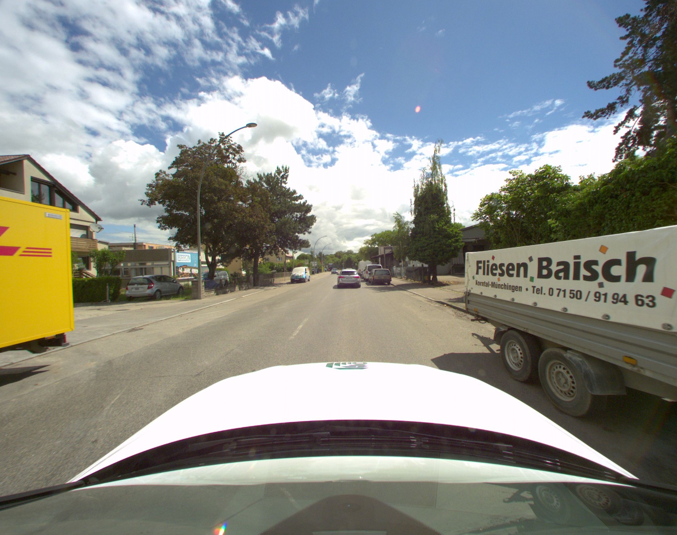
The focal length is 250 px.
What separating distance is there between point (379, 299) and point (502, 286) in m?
8.64

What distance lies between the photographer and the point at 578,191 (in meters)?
6.52

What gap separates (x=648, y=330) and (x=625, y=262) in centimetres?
51

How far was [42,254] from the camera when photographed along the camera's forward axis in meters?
4.13

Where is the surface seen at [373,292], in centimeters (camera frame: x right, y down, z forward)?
(181, 161, 1540)

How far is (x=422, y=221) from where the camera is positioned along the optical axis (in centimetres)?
1977

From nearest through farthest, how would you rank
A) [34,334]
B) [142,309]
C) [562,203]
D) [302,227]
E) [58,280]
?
1. [34,334]
2. [58,280]
3. [562,203]
4. [142,309]
5. [302,227]

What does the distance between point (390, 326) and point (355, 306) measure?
11.6 ft

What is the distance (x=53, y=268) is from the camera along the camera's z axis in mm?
4271

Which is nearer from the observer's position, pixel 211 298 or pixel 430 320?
pixel 430 320

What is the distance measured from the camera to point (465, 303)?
4.74m

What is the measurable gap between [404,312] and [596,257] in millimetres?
6679

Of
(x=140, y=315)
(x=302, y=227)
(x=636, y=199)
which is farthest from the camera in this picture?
(x=302, y=227)

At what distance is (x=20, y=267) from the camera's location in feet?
12.6

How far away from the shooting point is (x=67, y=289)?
4480 millimetres

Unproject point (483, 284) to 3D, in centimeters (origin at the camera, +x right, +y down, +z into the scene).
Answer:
(225, 29, 406)

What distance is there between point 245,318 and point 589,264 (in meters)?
8.30

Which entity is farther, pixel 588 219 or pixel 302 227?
pixel 302 227

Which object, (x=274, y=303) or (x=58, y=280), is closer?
(x=58, y=280)

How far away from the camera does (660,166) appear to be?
4.61 meters

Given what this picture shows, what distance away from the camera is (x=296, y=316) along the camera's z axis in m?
8.28

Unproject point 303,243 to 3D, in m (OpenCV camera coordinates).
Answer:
(-4.60, -2.55, 29.05)

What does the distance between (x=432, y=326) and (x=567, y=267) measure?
4.25 m
